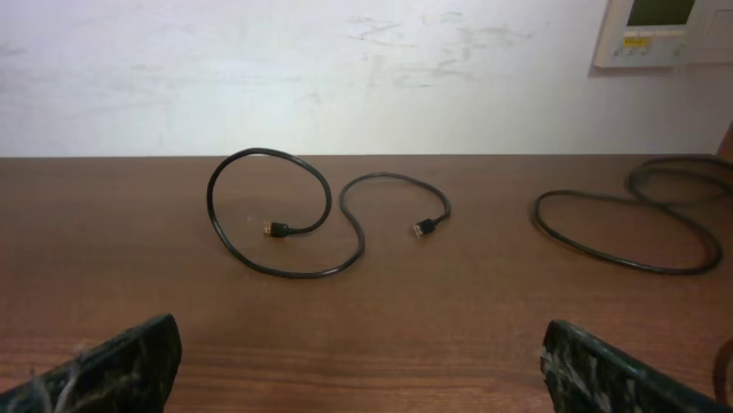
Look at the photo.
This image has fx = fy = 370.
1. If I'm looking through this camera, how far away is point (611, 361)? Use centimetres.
Roughly 7.0 cm from the viewpoint.
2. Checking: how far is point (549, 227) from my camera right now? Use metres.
I'd estimate 0.423 m.
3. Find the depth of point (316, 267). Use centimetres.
It's about 38.0 cm away.
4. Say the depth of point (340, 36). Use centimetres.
Approximately 53.4 cm.
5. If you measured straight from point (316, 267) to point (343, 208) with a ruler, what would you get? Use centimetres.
Roughly 11.6 cm in a straight line.
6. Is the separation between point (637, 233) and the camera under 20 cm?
no
